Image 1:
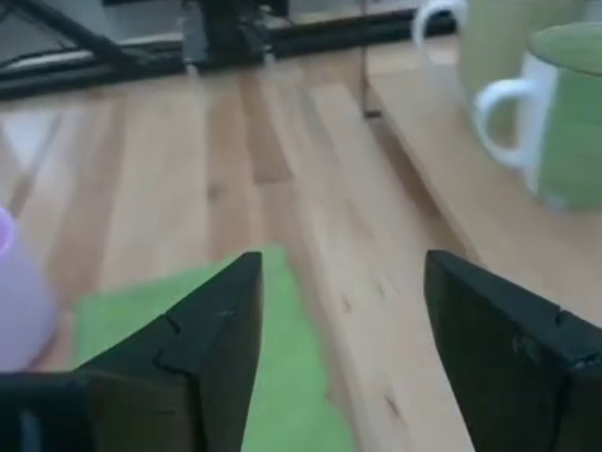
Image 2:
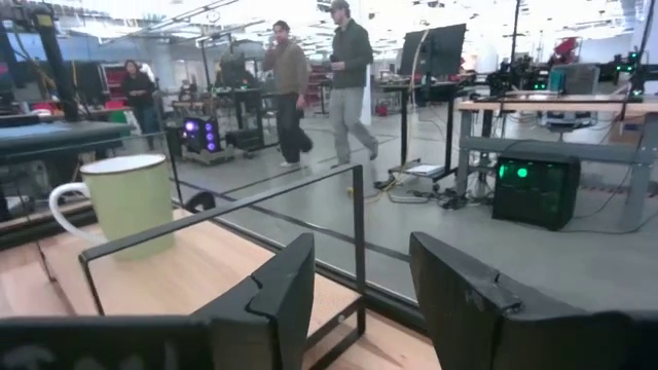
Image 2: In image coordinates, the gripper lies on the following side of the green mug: right.
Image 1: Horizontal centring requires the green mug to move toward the left.
